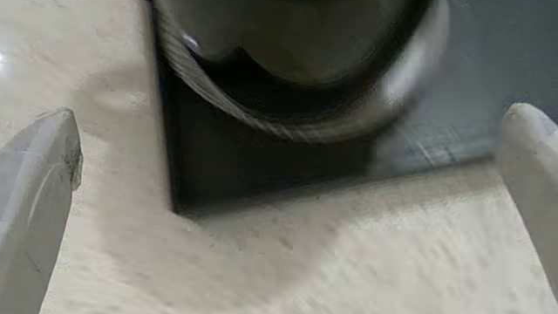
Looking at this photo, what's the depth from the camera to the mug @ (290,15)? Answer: 137 millimeters
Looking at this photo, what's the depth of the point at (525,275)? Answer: 194 millimeters
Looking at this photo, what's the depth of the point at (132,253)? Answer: 207 millimeters
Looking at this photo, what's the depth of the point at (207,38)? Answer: 162 millimeters
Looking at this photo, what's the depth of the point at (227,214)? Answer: 211 millimeters
